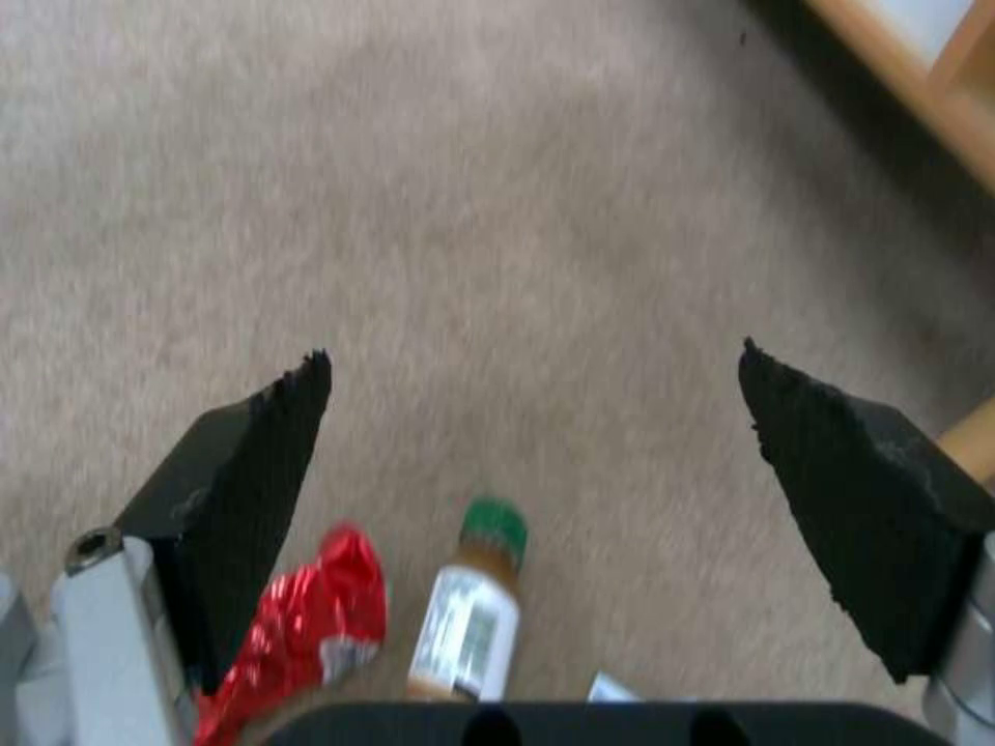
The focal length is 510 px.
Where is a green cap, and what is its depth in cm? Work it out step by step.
Pixel: (492, 519)
Edge pixels: (468, 510), (525, 543)
Span in the image = √((525 − 468)² + (543 − 510)²) = 66 px
Physical span ≈ 3.7 cm
Distance from the camera = focal length × physical span / span in the image = 510 × 3.7 / 66 = 28.6 cm
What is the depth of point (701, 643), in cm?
32.0
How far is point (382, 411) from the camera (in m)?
0.368
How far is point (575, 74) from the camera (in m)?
0.573
